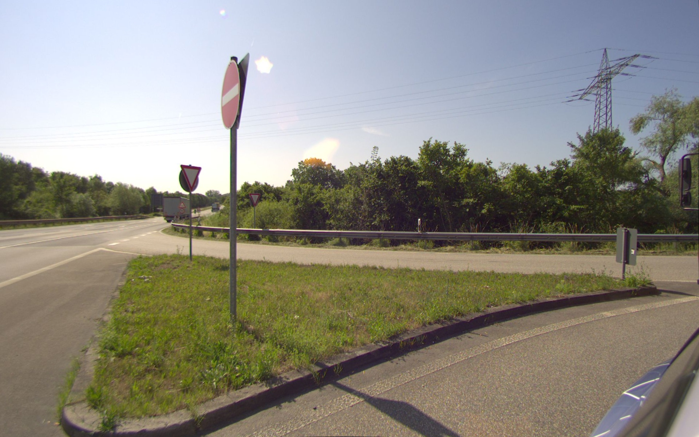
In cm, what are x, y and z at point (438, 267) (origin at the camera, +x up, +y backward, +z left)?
(-149, -1053, -271)

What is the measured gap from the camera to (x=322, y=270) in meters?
8.93

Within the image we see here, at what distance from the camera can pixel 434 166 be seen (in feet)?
69.2

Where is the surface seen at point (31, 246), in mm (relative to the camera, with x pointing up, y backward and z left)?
(-1385, -16099, 13942)

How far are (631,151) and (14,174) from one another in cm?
7728

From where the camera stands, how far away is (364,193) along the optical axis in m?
22.7

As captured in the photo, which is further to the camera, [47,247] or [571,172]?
[571,172]

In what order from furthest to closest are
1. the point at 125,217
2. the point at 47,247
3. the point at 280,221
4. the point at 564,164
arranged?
the point at 125,217 → the point at 280,221 → the point at 564,164 → the point at 47,247

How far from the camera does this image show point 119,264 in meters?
10.7

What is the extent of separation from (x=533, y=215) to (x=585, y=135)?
7661mm

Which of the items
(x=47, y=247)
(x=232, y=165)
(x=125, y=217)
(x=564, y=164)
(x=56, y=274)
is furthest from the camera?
(x=125, y=217)

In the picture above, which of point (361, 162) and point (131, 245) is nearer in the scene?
point (131, 245)

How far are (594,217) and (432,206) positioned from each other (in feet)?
35.6

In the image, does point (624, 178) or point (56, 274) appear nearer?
point (56, 274)

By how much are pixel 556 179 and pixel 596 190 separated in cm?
232

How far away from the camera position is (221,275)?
7670 millimetres

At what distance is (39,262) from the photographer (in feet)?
36.3

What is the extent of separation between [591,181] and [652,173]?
604cm

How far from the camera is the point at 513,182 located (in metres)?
21.7

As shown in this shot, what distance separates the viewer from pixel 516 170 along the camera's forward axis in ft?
71.8

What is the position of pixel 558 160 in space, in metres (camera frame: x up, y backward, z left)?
(3.61, -24.91, -14.74)

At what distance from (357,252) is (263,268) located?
20.5ft

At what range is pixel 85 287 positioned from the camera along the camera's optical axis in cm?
721
